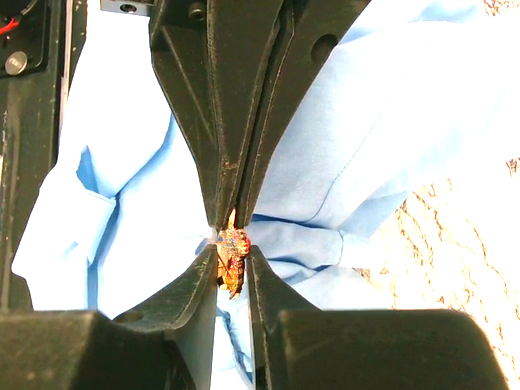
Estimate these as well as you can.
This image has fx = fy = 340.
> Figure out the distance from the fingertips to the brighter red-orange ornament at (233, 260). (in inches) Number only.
0.5
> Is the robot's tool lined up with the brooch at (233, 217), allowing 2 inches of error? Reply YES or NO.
YES
